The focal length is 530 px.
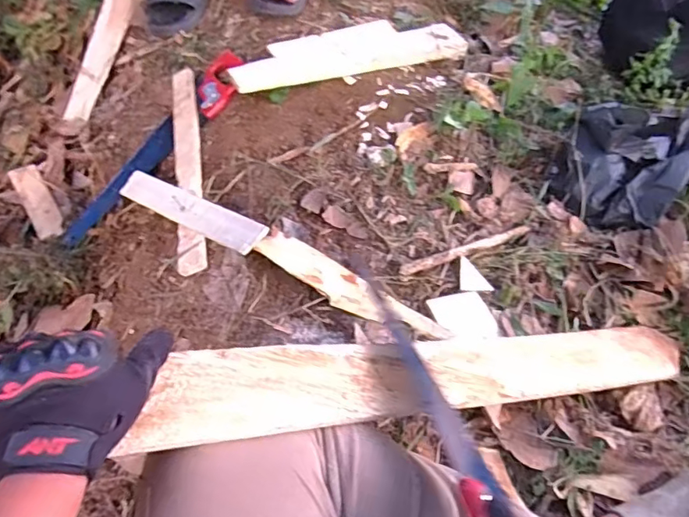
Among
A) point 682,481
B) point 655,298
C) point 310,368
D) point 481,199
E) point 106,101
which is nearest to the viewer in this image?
point 310,368

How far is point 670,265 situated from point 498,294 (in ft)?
0.95

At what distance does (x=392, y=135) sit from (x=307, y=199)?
0.22 meters

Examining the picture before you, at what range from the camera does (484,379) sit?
621mm

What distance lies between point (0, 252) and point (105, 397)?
0.65 metres

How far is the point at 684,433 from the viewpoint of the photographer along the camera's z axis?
2.396 feet

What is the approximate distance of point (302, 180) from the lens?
908 millimetres

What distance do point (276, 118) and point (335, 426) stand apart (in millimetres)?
641

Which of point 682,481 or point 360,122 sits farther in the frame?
point 360,122

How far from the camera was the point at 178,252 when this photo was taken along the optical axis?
83.1cm

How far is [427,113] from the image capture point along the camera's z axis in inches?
40.12

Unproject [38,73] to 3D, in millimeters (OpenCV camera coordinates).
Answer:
(-747, -454, 1355)

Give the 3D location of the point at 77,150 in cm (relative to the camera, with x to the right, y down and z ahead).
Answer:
(-55.5, -22.6, 114.9)

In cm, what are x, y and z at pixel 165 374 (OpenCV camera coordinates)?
(-15.8, 10.3, 48.5)

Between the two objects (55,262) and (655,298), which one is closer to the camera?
(655,298)

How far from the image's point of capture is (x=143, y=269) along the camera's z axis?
850 mm

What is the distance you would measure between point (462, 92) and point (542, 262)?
412 mm

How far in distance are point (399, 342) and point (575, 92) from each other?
926 mm

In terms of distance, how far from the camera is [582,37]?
1536mm

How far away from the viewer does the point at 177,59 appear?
3.813 ft

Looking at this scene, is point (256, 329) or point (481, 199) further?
point (481, 199)

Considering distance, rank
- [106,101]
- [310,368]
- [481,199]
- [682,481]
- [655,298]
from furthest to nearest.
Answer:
[106,101]
[481,199]
[655,298]
[682,481]
[310,368]

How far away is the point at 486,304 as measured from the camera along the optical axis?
82.1 cm
